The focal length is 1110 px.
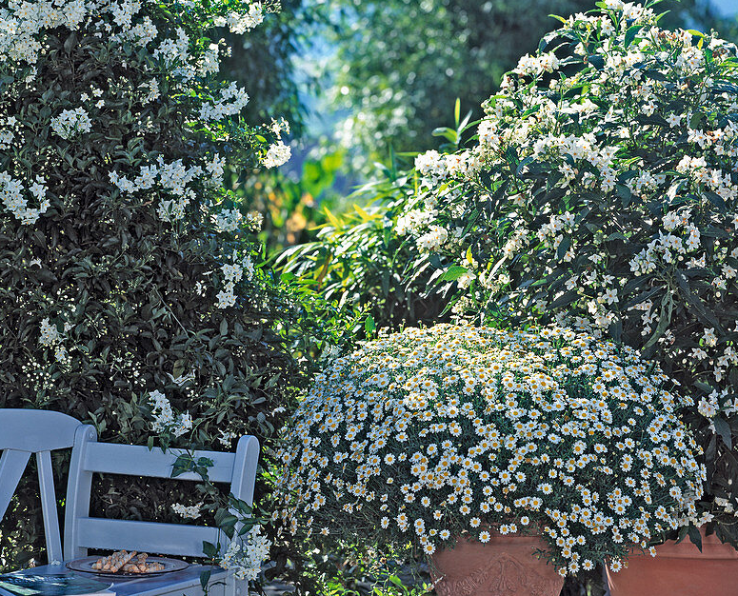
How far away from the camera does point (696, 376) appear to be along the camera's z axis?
3.08m

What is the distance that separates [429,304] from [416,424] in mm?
1637

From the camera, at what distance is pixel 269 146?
127 inches

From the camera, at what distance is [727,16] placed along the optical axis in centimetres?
1644

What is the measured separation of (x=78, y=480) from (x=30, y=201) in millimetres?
741

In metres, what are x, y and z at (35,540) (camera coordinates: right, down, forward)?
(-0.91, 0.66, 3.04)

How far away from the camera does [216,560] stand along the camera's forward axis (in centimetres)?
272

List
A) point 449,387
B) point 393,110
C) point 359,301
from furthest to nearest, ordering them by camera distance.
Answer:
1. point 393,110
2. point 359,301
3. point 449,387

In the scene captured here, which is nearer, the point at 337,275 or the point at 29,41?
the point at 29,41

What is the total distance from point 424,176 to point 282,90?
19.9 ft

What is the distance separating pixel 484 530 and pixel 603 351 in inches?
23.7

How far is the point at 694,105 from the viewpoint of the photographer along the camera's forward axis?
10.4ft

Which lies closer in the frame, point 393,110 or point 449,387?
point 449,387

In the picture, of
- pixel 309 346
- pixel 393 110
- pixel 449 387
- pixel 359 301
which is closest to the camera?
pixel 449 387

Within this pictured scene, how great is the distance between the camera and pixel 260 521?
106 inches

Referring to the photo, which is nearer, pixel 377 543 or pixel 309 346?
pixel 377 543

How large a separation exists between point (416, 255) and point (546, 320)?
2.74ft

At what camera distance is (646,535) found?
2671 mm

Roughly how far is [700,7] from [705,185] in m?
13.8

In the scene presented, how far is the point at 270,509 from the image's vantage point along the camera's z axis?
10.0ft

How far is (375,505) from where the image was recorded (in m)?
2.70

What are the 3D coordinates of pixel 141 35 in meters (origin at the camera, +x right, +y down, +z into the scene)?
(-0.60, -0.69, 2.96)

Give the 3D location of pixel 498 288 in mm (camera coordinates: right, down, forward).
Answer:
(401, -28, 3407)
